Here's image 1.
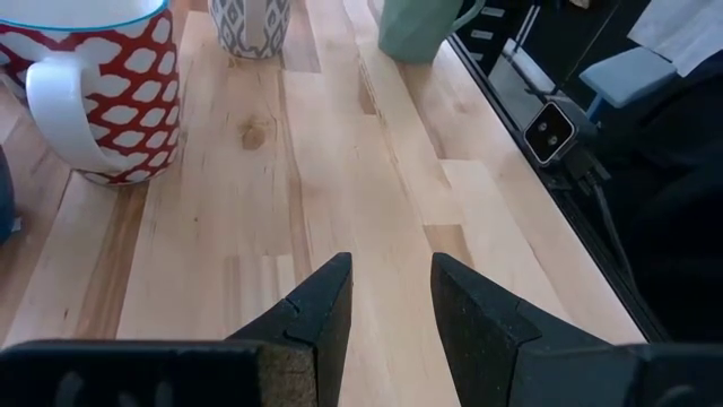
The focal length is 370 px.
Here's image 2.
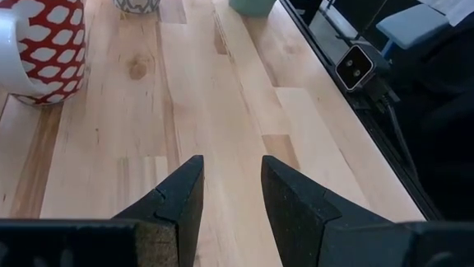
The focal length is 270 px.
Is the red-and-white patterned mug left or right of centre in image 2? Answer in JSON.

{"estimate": "left"}

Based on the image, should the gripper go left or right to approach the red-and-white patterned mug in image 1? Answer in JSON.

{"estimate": "left"}

